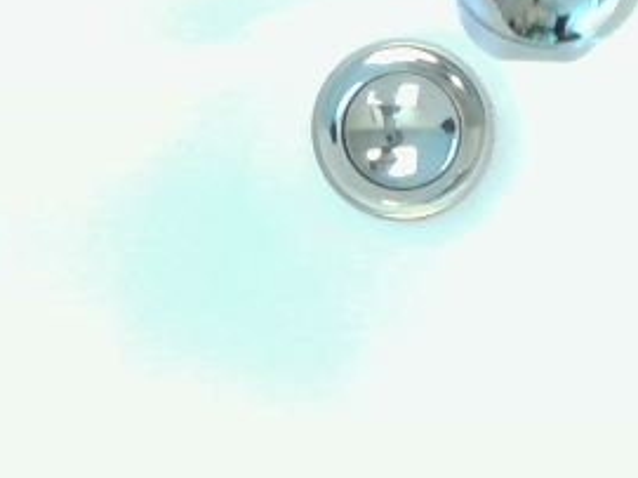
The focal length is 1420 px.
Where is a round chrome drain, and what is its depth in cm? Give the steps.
Location: (401, 114)
Edge pixels: (339, 67), (466, 194)
Size in pixels = sqrt((466 - 339)^2 + (194 - 67)^2) = 180 px
Physical size ≈ 6.3 cm
Depth = focal length * physical size / size in pixels = 1420 * 6.3 / 180 = 49.7 cm
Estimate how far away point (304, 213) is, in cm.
50.4
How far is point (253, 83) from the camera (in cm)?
51.0
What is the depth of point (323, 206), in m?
0.504
